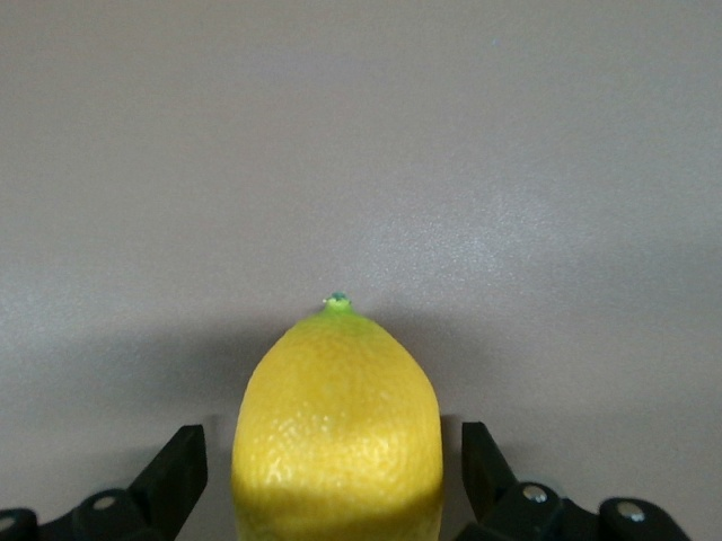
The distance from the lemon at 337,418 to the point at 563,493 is 10.1 cm.
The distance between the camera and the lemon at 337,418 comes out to 10.5 cm.
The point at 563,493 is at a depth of 15.3 cm.
